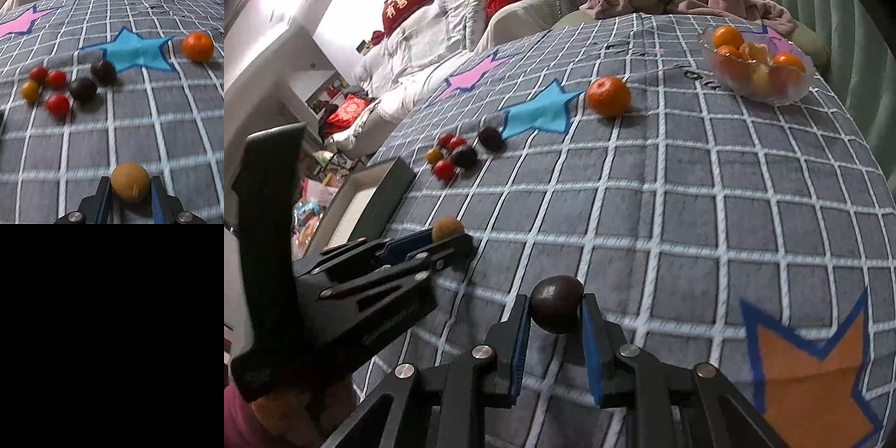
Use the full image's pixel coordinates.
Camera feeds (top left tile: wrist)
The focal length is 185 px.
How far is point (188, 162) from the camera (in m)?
0.137
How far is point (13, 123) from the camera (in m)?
0.160
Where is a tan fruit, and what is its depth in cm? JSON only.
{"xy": [130, 182], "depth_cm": 10.7}
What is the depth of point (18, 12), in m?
0.374
